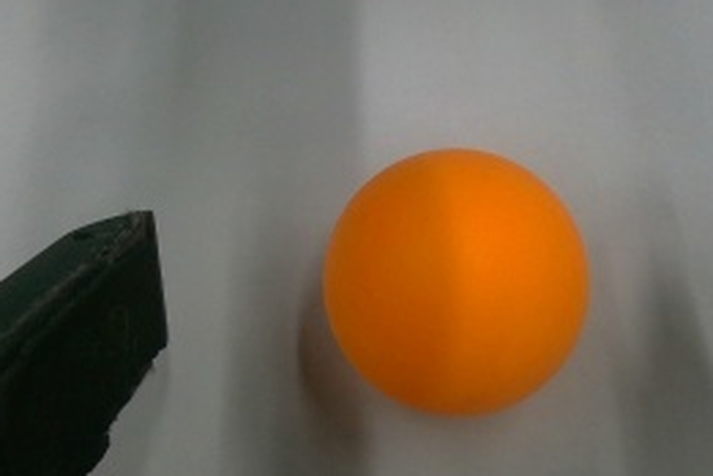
A gripper closing on the orange ball at [460, 277] needs an opening of about 38 mm.
The depth of the orange ball at [460, 277] is 77 mm.
